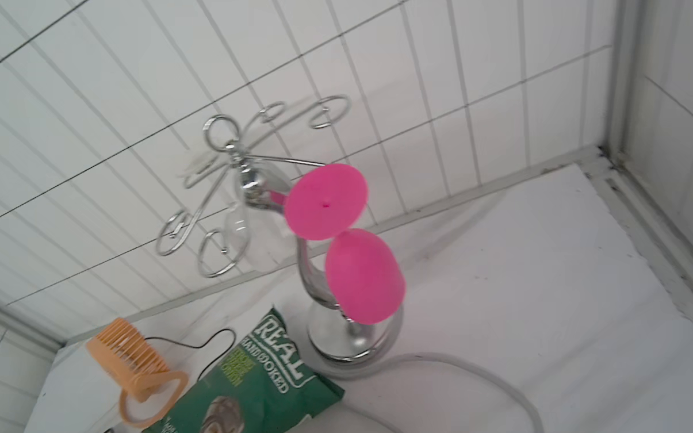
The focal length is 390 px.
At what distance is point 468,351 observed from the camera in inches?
19.15

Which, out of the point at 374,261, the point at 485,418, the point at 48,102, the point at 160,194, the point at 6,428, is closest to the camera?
the point at 374,261

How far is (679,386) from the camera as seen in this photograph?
1.256 ft

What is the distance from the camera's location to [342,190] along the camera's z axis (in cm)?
33.8

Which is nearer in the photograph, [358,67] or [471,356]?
[471,356]

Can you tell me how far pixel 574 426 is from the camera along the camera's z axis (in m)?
0.392

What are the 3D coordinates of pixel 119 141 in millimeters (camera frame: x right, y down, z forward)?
(-340, -101, 577)

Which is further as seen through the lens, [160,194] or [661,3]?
[160,194]

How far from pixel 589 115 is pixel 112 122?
686 millimetres

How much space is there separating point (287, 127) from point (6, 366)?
0.791 meters

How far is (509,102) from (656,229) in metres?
0.241

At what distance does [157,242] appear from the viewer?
0.672 m

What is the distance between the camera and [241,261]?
2.358 ft

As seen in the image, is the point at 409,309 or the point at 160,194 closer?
the point at 409,309

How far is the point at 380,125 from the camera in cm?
58.7

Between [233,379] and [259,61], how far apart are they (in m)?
0.391

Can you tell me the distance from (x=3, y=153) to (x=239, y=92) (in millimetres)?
382

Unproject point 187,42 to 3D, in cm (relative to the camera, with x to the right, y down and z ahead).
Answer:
(-20.1, -20.1, 50.3)

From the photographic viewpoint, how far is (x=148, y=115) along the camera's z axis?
1.824 ft

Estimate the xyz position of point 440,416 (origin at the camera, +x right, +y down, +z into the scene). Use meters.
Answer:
(0.112, 0.225, 0.447)

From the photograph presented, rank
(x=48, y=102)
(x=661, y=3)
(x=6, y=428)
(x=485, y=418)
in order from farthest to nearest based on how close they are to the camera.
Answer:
(x=6, y=428) → (x=48, y=102) → (x=661, y=3) → (x=485, y=418)

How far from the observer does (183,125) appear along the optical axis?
56.8 centimetres

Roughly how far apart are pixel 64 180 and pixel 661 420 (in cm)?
83.0
